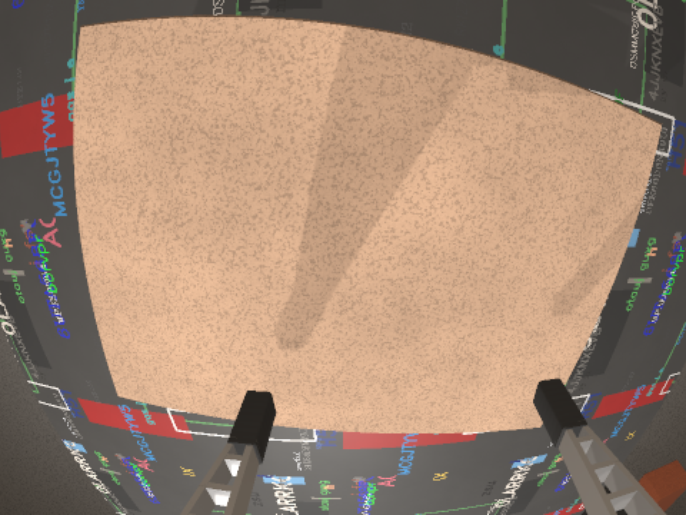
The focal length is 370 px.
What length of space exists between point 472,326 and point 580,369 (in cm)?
21.3

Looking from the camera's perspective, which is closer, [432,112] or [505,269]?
[432,112]

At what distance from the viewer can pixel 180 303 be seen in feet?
0.41

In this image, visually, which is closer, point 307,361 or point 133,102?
point 133,102

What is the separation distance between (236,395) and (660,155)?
301mm

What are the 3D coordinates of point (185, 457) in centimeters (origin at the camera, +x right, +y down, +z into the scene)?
(-15.4, 18.8, 29.8)

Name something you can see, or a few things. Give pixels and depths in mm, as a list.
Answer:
- box (345, 221): 114 mm

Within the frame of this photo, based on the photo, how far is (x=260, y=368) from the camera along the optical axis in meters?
0.14

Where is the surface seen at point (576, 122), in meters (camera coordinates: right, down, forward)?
(0.076, -0.045, 0.100)

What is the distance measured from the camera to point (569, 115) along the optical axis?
3.90 inches

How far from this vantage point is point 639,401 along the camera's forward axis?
0.29 meters

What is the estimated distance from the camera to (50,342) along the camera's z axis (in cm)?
24.6

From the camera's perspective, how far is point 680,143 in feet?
0.59

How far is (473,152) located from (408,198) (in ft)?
0.08

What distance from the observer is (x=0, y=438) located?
1.38 meters

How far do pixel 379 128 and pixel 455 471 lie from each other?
0.34 m

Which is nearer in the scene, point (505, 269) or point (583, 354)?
point (505, 269)

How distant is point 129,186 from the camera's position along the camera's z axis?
0.356 ft
